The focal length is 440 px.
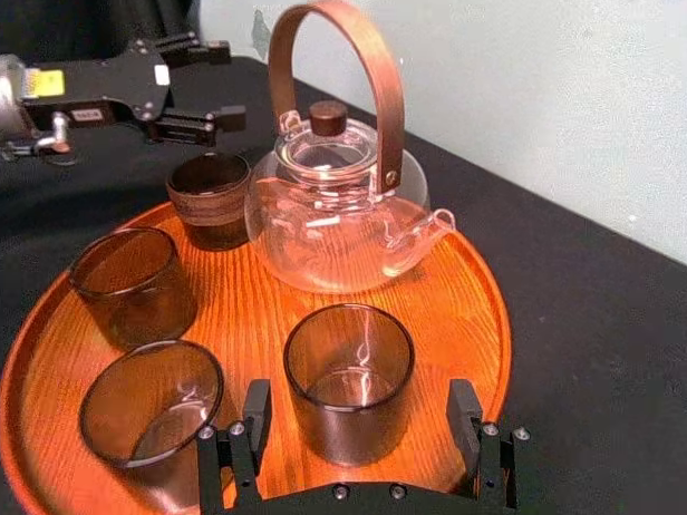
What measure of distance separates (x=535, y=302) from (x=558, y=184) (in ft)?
0.498

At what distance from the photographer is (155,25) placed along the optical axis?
880 mm

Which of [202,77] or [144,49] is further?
[202,77]

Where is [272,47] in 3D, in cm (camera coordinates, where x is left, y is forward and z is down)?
(4.8, 30.0, -14.4)

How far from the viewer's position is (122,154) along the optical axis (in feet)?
1.742

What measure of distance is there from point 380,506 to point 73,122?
1.070 feet

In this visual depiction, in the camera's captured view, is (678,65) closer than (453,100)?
Yes

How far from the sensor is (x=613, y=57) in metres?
0.330

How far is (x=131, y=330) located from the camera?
0.915 ft

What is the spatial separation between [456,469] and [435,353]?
0.077 metres

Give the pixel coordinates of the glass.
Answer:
(349, 377)

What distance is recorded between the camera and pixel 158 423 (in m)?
0.255

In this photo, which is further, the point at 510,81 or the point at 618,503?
the point at 510,81

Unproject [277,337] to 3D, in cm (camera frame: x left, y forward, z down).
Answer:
(4.5, 30.1, 5.5)

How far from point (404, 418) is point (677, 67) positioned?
11.94 inches

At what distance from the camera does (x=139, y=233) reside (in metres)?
0.304

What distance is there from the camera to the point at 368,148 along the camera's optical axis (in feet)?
0.990

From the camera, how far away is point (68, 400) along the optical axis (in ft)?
0.882
